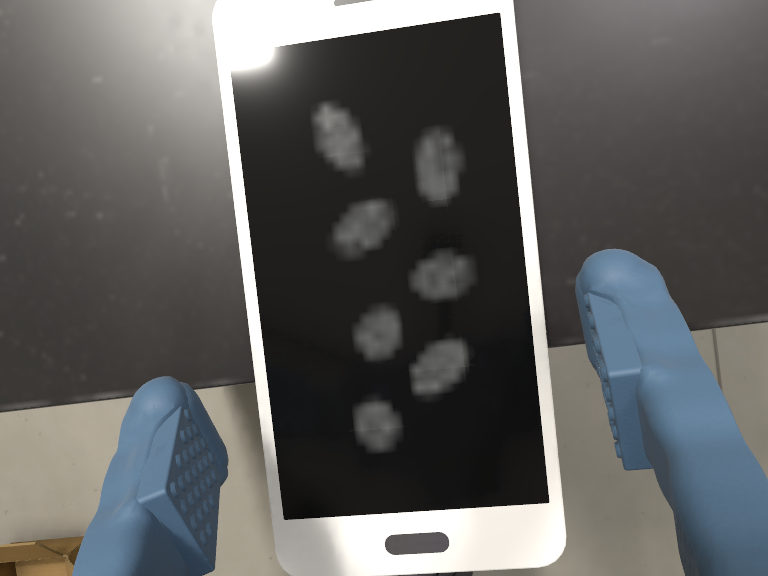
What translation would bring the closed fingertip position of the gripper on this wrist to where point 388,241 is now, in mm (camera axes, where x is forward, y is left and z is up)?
(12, 0, 31)

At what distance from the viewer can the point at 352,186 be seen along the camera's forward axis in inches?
5.78

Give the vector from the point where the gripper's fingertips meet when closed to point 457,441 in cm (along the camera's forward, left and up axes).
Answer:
(1.3, -1.8, -2.1)

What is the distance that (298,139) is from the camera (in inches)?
5.81

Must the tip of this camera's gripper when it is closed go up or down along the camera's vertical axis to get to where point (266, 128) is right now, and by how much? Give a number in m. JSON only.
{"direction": "up", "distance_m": 0.060}

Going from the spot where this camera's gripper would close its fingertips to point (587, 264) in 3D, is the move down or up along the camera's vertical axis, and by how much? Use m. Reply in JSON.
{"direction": "up", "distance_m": 0.024}

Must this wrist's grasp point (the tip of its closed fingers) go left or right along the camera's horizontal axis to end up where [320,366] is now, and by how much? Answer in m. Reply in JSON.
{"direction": "left", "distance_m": 0.018}

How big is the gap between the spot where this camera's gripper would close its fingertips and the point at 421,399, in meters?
0.019

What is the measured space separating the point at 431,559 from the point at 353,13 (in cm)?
14.2

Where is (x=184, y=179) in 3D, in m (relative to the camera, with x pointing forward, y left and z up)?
(0.155, 0.054, 0.030)

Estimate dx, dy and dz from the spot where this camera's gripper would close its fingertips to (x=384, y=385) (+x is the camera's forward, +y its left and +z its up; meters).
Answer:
(0.014, 0.001, -0.006)

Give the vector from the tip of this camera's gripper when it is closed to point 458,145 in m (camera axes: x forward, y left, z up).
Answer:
(0.009, -0.017, 0.055)

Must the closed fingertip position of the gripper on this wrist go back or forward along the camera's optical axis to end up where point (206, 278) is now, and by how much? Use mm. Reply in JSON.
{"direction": "forward", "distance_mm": 21}

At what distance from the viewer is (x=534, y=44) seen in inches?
5.68

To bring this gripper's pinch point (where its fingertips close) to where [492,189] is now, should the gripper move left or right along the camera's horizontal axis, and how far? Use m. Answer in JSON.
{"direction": "right", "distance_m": 0.026}

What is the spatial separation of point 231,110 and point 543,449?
0.390 feet

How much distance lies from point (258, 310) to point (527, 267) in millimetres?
71

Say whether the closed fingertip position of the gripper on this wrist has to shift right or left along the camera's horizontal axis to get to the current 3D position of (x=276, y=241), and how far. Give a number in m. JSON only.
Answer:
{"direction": "left", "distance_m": 0.030}

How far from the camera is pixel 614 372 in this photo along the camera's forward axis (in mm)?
92

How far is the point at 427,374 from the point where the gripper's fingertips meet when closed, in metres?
0.017
